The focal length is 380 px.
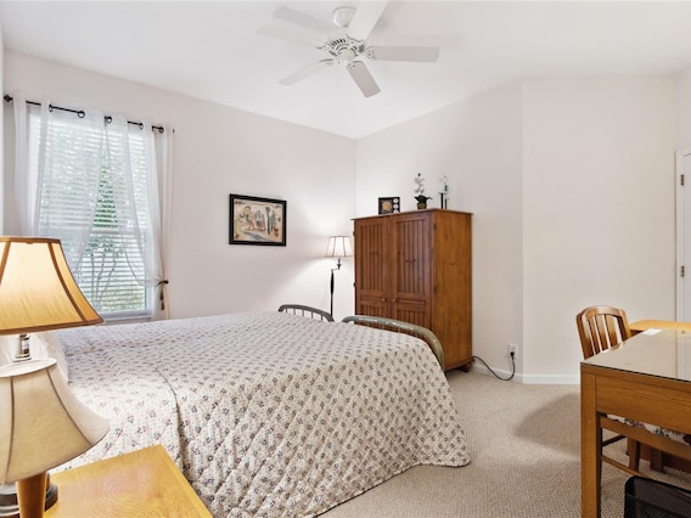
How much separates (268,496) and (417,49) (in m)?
2.62

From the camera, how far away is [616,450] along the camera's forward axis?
2.29 meters

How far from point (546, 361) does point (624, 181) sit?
1.79 m

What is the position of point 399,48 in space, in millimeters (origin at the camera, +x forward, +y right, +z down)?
(2478, 354, -1375)

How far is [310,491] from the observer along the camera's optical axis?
1.67 meters

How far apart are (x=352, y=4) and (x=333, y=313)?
345 centimetres

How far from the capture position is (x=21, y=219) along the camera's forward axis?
2.92m

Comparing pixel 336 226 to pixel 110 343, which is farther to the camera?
pixel 336 226

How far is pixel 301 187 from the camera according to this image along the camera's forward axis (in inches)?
184

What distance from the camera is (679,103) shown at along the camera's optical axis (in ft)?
10.8

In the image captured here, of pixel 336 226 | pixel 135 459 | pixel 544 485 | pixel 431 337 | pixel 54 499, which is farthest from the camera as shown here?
pixel 336 226

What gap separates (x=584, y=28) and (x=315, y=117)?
8.84 feet

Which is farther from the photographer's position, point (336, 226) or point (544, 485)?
point (336, 226)

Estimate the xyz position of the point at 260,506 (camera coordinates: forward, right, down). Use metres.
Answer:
(1.53, -0.34, 0.99)

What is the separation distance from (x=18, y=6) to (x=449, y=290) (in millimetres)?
3840

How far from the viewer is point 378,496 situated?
1.85 meters

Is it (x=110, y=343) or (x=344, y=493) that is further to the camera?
(x=110, y=343)

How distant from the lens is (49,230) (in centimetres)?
306

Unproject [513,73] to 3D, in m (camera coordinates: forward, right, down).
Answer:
(3.41, 1.52, -1.67)

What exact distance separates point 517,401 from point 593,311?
128cm

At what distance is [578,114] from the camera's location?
3.50 metres

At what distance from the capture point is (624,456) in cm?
221

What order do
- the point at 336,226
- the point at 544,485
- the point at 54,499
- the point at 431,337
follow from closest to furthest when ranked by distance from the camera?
the point at 54,499
the point at 544,485
the point at 431,337
the point at 336,226
